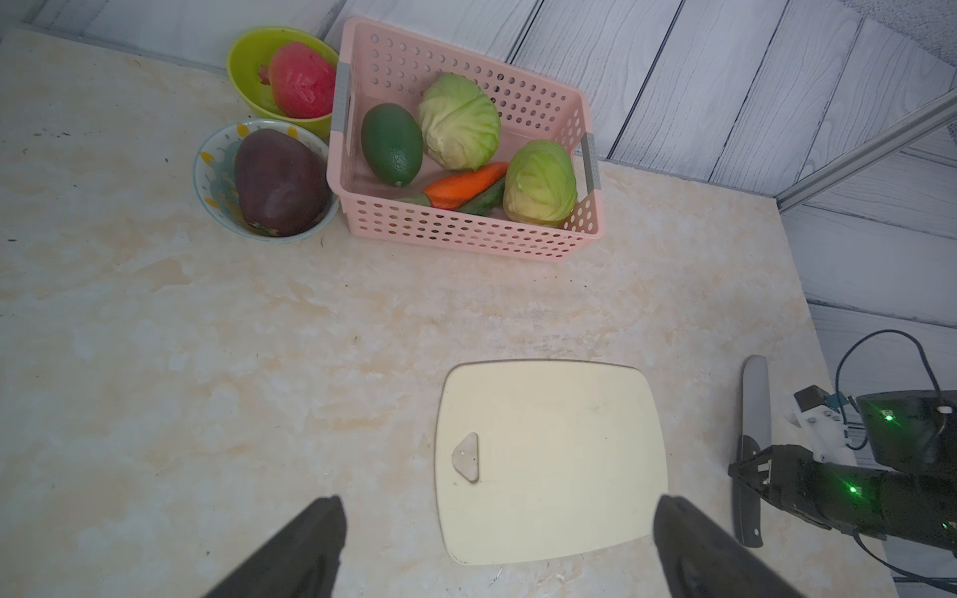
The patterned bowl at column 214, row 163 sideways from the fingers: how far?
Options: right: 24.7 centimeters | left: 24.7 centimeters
left: 24.7 centimeters
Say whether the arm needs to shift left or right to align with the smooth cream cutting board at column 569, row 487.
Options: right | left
right
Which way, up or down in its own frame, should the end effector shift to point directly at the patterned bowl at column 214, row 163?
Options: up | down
up
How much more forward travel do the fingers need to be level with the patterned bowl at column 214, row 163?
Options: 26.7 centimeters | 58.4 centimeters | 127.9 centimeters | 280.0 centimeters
26.7 centimeters
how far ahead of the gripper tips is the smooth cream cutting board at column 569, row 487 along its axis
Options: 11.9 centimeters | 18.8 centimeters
18.8 centimeters
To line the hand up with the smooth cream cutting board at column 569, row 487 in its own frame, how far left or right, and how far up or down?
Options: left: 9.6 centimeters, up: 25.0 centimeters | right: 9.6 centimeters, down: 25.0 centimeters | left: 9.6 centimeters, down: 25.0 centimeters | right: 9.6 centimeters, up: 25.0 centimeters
right: 9.6 centimeters, down: 25.0 centimeters
